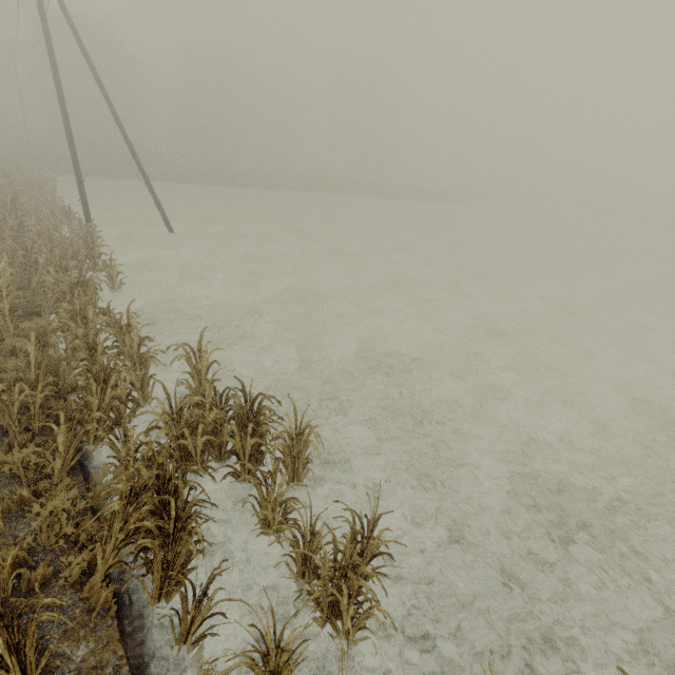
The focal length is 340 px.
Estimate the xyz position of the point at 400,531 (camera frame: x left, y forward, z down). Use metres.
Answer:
(-1.03, 5.52, 3.17)

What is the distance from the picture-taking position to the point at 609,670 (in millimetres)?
4211

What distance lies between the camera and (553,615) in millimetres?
4680

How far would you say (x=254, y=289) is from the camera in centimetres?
1418

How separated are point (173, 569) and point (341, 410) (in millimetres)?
4609

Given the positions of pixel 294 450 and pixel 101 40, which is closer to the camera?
pixel 294 450

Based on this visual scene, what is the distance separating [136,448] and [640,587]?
812cm

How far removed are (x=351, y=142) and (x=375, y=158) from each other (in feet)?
17.8

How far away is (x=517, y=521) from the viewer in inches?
232

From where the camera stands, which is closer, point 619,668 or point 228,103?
point 619,668

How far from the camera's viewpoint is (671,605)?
4953 mm

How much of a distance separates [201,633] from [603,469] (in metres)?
7.99

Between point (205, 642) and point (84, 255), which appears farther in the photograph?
point (84, 255)

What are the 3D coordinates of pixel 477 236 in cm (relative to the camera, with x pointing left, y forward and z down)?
(-1211, 2925, -873)

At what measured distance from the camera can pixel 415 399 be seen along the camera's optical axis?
28.6 feet

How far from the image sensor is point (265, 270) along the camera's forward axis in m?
16.5

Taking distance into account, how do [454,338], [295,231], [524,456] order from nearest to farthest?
[524,456], [454,338], [295,231]

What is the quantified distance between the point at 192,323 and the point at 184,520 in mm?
8175

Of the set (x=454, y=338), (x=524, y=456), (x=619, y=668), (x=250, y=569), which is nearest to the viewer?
(x=619, y=668)

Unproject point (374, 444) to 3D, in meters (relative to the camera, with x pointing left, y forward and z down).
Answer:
(-0.79, 7.15, 2.27)

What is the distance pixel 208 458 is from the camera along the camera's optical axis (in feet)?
19.2
